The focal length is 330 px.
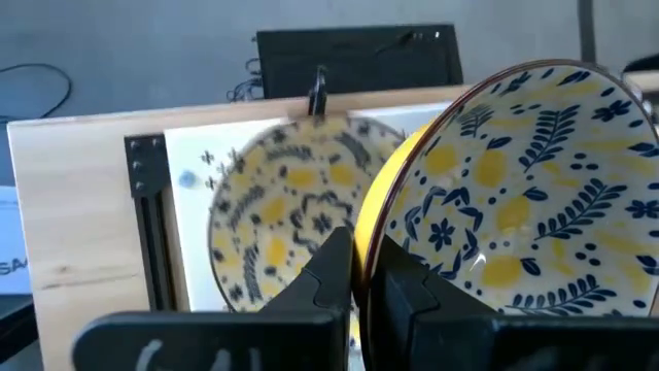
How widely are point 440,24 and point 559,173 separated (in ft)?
2.333

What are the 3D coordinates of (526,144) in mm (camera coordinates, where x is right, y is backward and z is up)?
(83, -141, 19)

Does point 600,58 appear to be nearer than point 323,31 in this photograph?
No

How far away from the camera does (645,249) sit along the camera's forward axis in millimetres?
137

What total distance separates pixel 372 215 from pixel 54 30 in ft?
4.565

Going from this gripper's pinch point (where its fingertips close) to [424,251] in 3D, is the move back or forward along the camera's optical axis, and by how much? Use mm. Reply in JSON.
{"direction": "forward", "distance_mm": 34}

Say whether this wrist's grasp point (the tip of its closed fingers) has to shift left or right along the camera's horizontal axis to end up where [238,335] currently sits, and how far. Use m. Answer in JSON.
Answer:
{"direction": "left", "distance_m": 0.020}

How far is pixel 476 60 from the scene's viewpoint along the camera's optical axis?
123.5cm

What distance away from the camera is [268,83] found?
68.2 cm

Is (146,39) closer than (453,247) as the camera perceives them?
No

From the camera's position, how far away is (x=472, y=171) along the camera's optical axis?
0.144 meters

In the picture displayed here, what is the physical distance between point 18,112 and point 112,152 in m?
1.046

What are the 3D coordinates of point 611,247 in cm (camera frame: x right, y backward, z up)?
(12.1, -14.2, -2.6)

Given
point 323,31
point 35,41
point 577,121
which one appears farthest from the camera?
point 35,41

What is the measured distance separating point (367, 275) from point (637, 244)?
13.1 centimetres

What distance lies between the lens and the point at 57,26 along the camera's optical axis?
1041 mm

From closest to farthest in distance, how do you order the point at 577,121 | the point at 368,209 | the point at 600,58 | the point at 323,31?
the point at 368,209 < the point at 577,121 < the point at 323,31 < the point at 600,58

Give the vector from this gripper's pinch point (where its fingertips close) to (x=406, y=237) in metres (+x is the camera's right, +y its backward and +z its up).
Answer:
(0.021, -0.028, -0.001)

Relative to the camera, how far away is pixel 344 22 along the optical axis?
1172mm

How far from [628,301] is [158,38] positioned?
1.293m

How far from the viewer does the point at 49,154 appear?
1.033 ft

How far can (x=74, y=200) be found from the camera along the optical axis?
1.045ft

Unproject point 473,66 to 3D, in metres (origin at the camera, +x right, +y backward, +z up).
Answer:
(0.526, -1.234, 0.453)

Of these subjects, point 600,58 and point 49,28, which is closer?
point 49,28

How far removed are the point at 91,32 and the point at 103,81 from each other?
0.159 m

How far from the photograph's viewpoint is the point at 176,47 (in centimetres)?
109.6

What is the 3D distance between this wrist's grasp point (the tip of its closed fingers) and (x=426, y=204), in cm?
4.4
